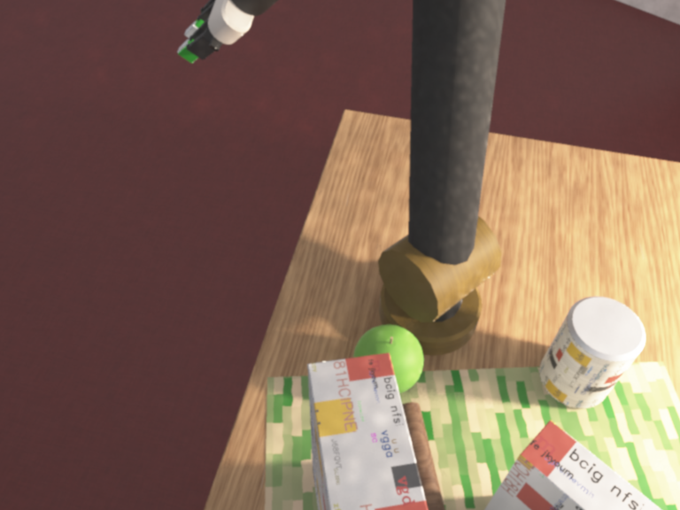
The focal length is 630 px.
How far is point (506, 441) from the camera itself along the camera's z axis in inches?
25.61

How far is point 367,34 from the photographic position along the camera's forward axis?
2756 millimetres

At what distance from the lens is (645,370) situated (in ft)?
2.31

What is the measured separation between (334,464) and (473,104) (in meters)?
0.29

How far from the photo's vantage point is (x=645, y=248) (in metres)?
0.82

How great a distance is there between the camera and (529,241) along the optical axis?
82.1cm

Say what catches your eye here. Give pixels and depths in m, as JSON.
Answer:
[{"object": "can", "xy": [591, 351], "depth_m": 0.595}]

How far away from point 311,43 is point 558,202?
2.06m

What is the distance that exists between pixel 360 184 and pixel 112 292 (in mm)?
1245

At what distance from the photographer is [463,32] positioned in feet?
1.48

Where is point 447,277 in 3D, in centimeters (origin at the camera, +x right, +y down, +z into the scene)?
(10.6, 2.2, 62.2)

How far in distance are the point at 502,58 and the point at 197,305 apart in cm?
167.7

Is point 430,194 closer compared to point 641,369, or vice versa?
point 430,194

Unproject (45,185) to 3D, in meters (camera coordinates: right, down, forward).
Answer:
(-1.003, -0.237, 2.156)

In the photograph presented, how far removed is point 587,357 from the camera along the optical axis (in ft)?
1.97

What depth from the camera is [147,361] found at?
1742 millimetres

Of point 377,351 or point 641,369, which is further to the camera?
point 641,369

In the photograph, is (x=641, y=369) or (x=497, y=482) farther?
(x=641, y=369)
